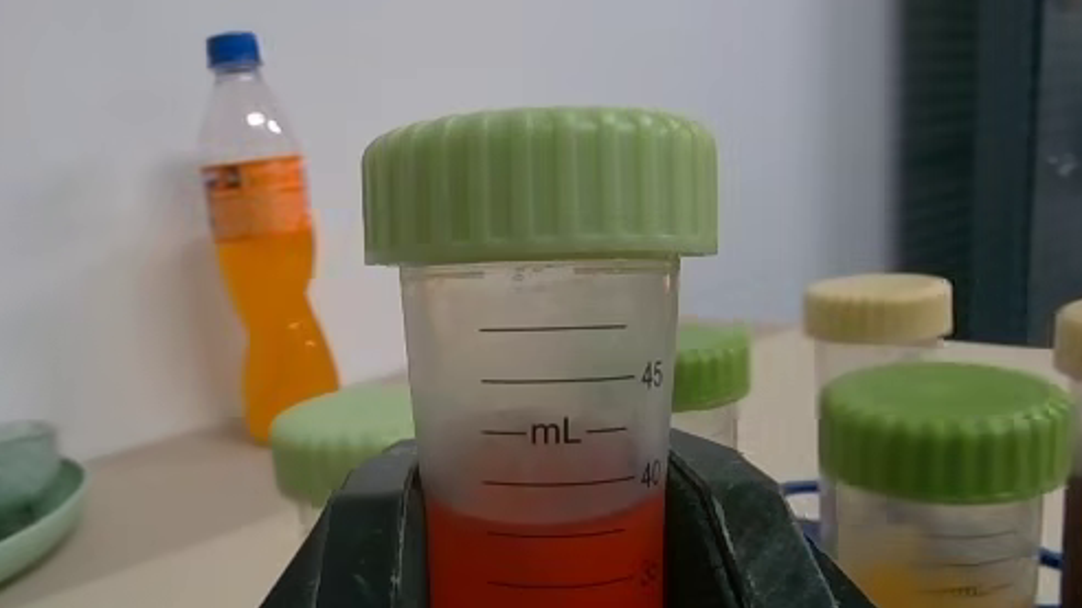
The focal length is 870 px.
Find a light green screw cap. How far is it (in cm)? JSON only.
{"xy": [499, 185], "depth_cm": 6.9}
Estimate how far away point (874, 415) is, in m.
0.128
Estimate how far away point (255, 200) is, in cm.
50.4
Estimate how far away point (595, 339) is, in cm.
7.5
